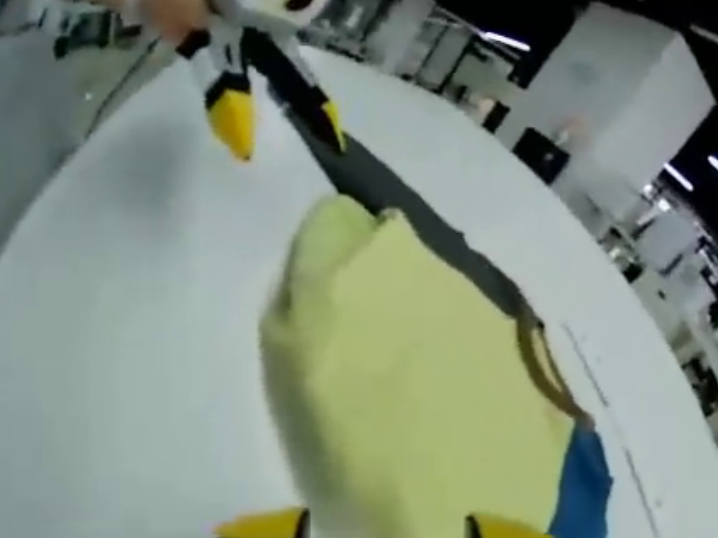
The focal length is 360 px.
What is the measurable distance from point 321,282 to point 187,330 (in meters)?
0.081

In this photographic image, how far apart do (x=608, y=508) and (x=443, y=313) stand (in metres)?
0.238

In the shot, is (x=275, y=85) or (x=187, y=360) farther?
(x=275, y=85)

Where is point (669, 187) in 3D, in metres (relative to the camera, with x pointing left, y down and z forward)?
(-4.669, -1.613, 3.933)

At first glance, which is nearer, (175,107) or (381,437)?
(381,437)

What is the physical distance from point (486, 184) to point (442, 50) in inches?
219.34

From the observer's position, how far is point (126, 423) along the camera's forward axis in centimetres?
13.3

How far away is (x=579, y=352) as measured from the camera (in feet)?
1.207

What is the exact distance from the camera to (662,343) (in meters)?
0.629

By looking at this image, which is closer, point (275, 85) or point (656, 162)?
point (275, 85)

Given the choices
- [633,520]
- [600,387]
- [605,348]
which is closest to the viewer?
[633,520]

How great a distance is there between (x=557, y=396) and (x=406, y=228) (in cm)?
20.3

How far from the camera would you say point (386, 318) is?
201mm

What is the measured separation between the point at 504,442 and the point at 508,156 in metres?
1.118

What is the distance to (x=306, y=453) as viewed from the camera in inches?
6.25

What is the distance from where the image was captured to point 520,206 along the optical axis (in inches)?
27.34

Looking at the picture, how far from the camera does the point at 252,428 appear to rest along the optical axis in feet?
0.517

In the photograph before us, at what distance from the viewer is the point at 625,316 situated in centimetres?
57.8

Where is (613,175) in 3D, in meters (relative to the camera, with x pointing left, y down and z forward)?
(-1.981, -0.873, 2.297)

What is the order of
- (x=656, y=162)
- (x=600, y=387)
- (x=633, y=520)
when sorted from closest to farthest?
1. (x=633, y=520)
2. (x=600, y=387)
3. (x=656, y=162)

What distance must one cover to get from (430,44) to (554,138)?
359.9 cm

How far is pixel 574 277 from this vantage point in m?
0.551

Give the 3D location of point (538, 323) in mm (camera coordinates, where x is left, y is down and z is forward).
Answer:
(-196, 53, 354)
